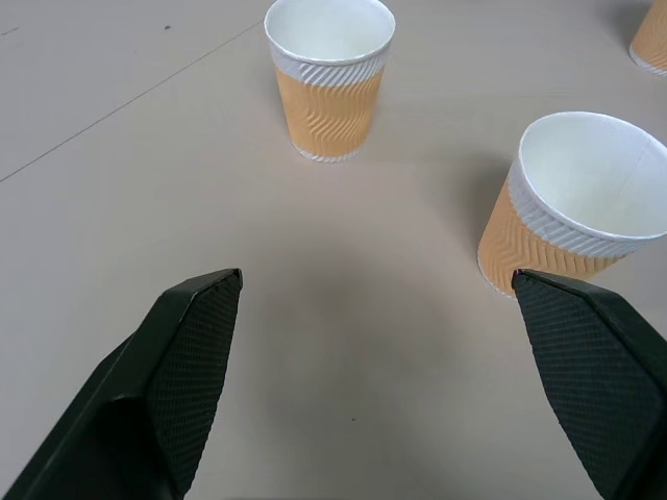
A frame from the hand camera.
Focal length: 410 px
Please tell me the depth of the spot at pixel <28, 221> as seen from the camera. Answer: Roughly 0.269 meters.
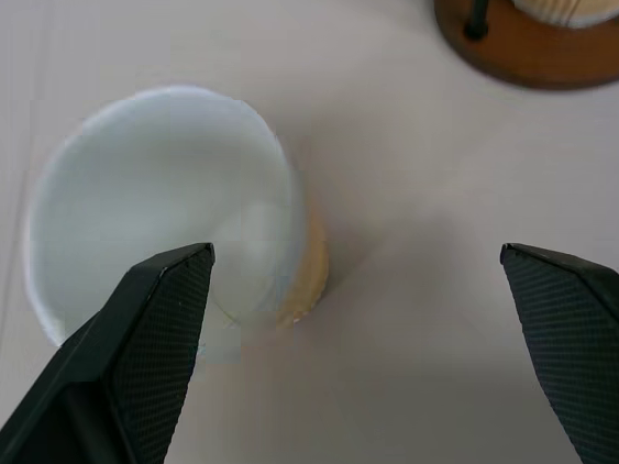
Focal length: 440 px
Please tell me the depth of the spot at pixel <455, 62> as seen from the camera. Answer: Roughly 0.183 meters.
